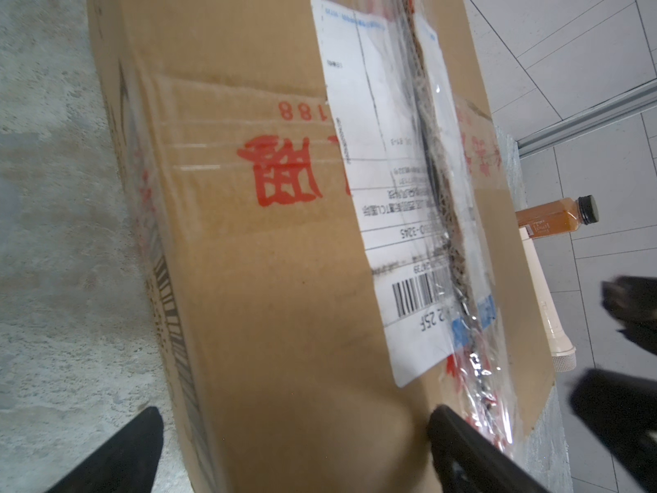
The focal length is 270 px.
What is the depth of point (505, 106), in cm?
54.6
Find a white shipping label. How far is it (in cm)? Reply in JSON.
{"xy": [366, 79], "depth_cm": 10.4}
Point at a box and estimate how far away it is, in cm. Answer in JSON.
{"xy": [295, 415], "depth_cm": 7.1}
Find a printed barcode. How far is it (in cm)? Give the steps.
Location: (416, 291)
Opposite edges: (411, 277), (422, 307)
Apparent size = √((422 - 411)² + (307 - 277)²) = 32 px
Actual size ≈ 1.1 cm
Depth = focal length × actual size / apparent size = 270 × 1.1 / 32 = 9.3 cm
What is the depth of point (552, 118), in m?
0.579
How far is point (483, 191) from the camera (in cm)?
13.7
